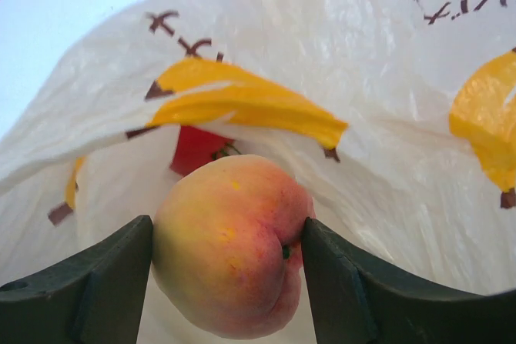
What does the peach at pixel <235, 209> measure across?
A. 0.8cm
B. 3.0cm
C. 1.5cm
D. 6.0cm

D.

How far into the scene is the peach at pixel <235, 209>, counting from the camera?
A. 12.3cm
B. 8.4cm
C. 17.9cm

A.

